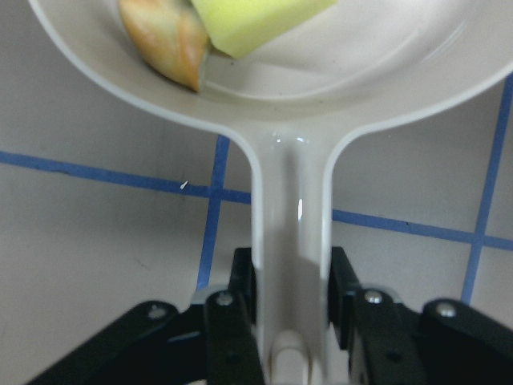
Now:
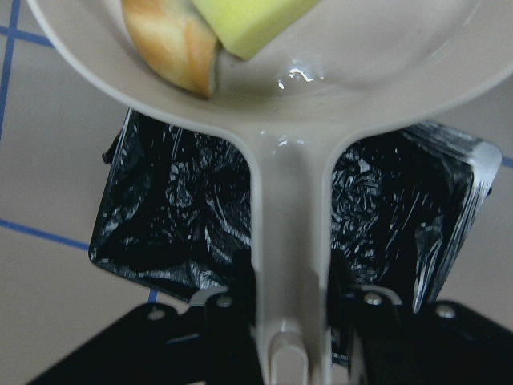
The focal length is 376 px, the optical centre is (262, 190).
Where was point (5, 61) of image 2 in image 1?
out of view
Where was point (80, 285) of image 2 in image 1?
out of view
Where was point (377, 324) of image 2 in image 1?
on the gripper
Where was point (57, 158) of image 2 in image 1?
out of view
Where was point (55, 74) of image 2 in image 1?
out of view
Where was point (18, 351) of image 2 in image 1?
out of view
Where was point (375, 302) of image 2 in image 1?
on the gripper
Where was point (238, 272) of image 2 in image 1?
on the gripper
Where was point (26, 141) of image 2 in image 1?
out of view
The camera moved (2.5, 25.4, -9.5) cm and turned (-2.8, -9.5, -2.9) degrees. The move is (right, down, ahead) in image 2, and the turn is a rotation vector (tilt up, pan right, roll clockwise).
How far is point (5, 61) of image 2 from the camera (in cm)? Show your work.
Match in image 1: out of view, so can't triangulate
Depth by eye ≈ 44.3 cm
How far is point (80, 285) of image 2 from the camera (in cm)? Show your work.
Match in image 1: out of view, so can't triangulate
Depth by eye ≈ 45.9 cm
